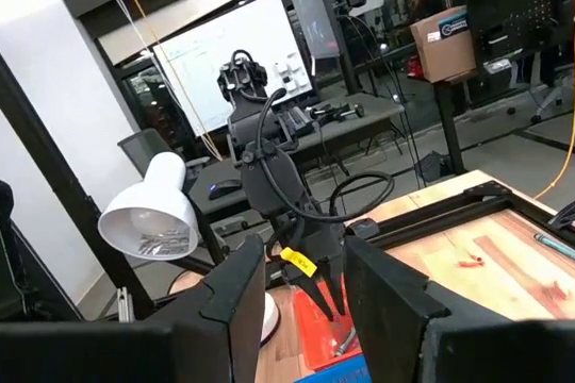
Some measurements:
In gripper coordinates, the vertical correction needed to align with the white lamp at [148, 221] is 15.2 cm down.
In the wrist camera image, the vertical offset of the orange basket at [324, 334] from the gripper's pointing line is 30.9 cm down.
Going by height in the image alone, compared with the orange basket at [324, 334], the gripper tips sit higher.
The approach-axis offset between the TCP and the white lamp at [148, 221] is 33.6 cm.
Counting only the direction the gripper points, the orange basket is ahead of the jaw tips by 29.3 cm.
